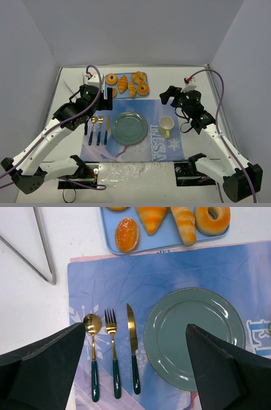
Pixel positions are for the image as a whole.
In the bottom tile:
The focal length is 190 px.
**Question:** What does the small bun at column 127, row 234 measure across in cm? Number only.
**Answer:** 5.4

**Question:** How far into the scene is the small bun at column 127, row 234, counting from the camera in cm? Number only.
**Answer:** 40.4

